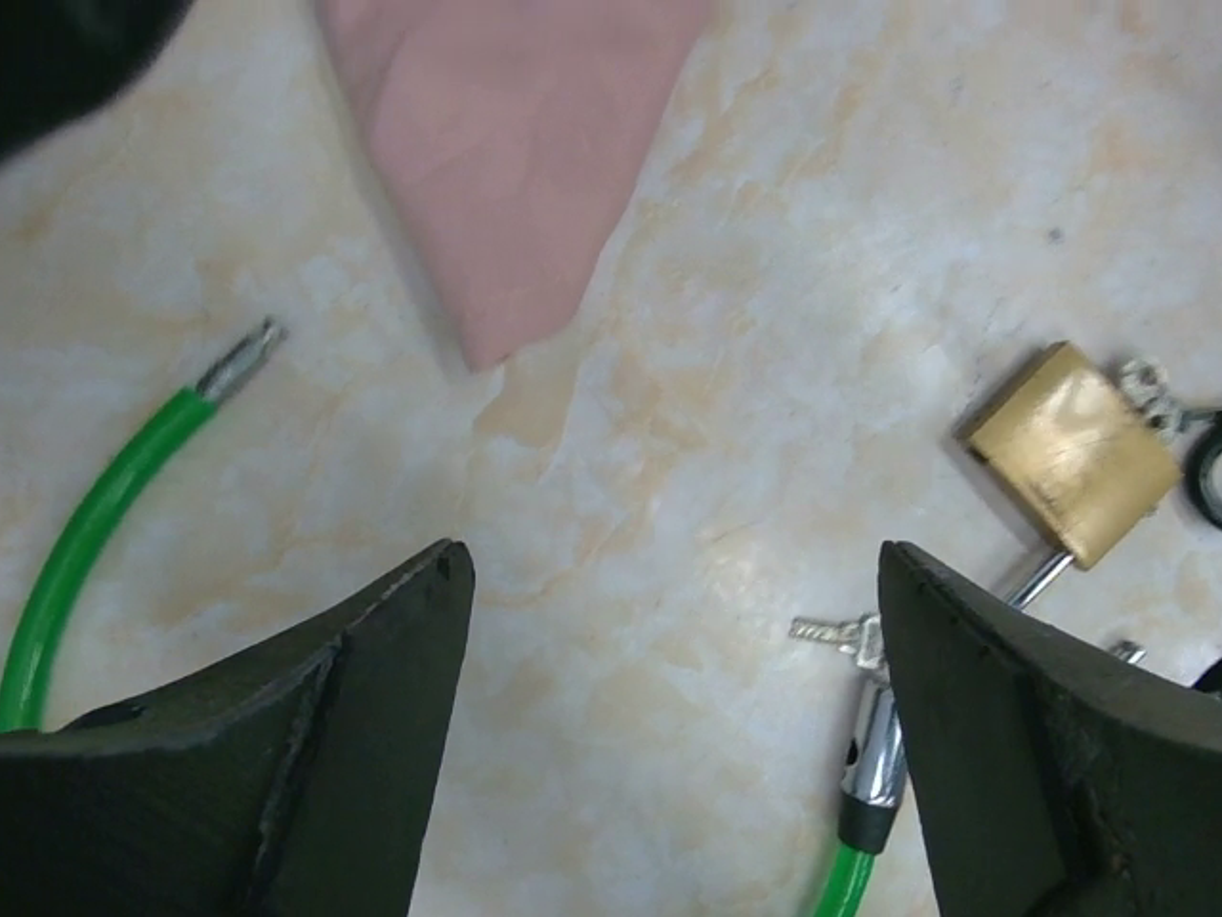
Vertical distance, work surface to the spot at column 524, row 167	23mm
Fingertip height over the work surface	139mm
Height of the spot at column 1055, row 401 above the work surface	17mm
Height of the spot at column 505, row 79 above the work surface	26mm
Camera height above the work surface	287mm
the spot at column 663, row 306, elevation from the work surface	0mm
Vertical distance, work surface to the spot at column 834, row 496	0mm
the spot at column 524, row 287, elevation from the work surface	20mm
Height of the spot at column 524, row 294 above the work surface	20mm
